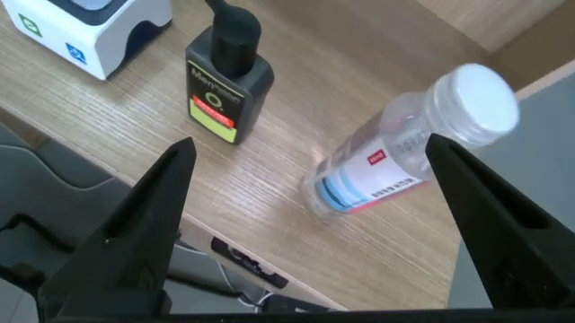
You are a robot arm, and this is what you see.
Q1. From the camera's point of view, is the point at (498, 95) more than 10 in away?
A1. no

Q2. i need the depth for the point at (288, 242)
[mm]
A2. ~294 mm

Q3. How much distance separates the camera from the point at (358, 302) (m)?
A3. ~0.294 m

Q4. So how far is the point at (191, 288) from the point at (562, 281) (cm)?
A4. ~93.9 cm

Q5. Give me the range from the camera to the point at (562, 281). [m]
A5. ~0.065 m

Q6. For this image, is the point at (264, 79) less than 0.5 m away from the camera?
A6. yes

